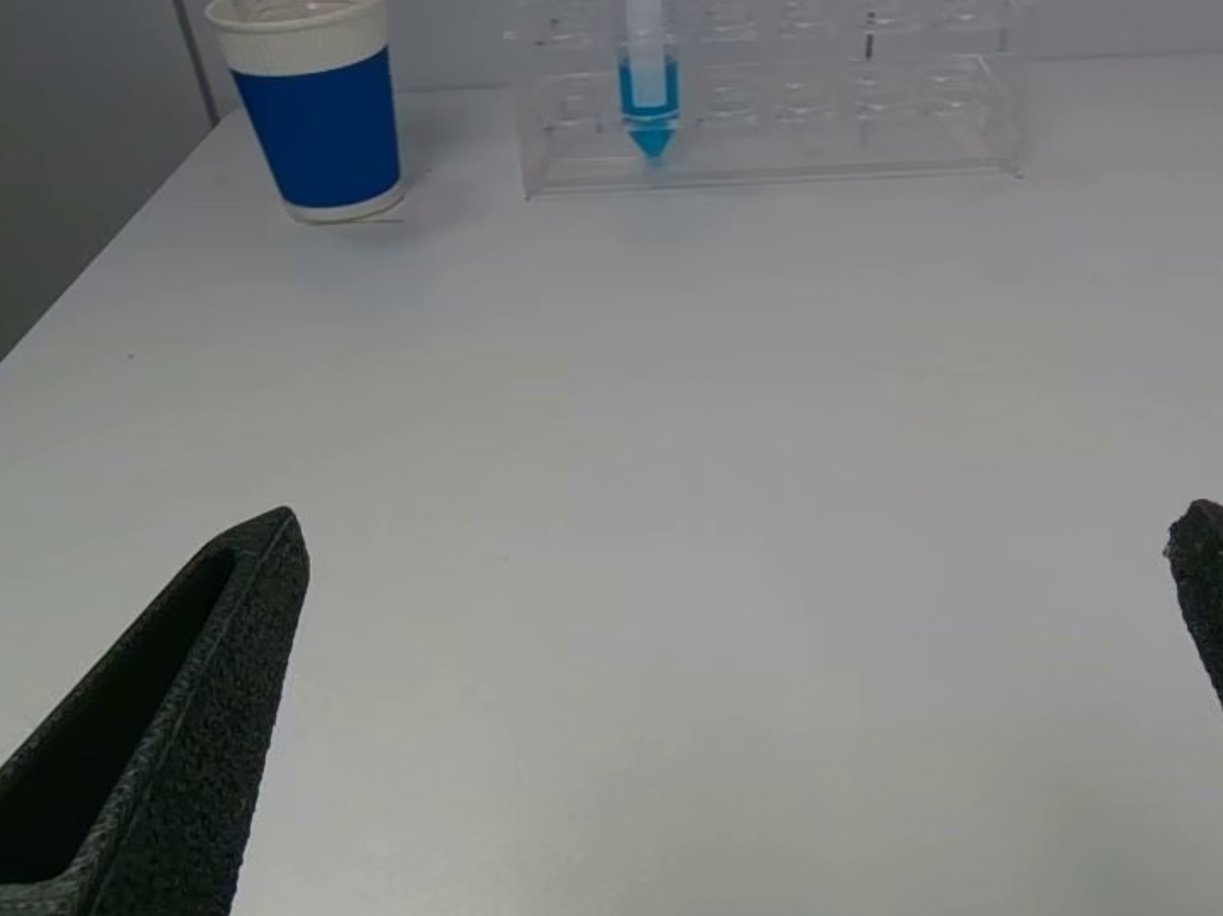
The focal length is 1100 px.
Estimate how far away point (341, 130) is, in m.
0.493
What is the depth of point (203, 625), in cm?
10.2
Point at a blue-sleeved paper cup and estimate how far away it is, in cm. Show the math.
Pixel: (309, 62)
Edges: (249, 117), (390, 84)
Size in pixels = sqrt((390 - 249)^2 + (117 - 84)^2) = 145 px
Physical size ≈ 6.4 cm
Depth = focal length * physical size / size in pixels = 1100 * 6.4 / 145 = 48.6 cm
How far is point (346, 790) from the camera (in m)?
0.267
